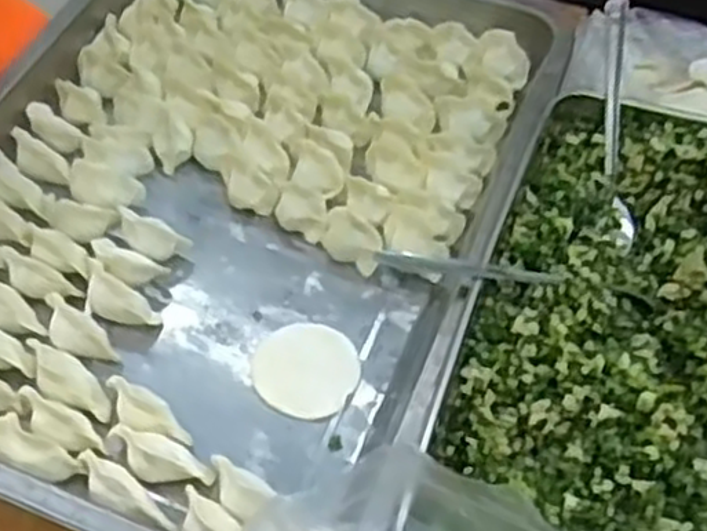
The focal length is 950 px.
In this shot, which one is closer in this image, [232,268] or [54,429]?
[54,429]

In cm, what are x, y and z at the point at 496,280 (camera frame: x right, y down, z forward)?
(7.5, 0.9, 53.1)

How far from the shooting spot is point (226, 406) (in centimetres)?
50.6

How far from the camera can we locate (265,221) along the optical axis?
59.2cm

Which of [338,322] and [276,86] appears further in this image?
[276,86]

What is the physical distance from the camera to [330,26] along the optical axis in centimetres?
69.5

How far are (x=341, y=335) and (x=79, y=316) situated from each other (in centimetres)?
14.5

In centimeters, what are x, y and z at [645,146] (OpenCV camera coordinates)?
(16.7, -6.8, 60.2)

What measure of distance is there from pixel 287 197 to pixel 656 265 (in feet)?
0.708

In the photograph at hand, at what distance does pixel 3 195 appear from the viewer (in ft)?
1.862

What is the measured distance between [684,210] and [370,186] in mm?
179

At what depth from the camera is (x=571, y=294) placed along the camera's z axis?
53.5 centimetres

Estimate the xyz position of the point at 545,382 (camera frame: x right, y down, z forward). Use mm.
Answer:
(95, 60, 503)

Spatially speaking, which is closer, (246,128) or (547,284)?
(547,284)

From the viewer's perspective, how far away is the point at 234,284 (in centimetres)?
56.0

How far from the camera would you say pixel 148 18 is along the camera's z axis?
0.679 meters

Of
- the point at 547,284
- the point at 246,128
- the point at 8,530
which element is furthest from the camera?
the point at 246,128

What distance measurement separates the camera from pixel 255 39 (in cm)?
67.7

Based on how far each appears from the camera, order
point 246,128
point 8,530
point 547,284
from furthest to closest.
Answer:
point 246,128
point 547,284
point 8,530

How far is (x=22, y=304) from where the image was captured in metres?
0.511

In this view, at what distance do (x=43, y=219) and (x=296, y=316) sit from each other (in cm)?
16.7

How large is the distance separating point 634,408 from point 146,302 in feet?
0.853

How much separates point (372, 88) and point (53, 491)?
0.364m
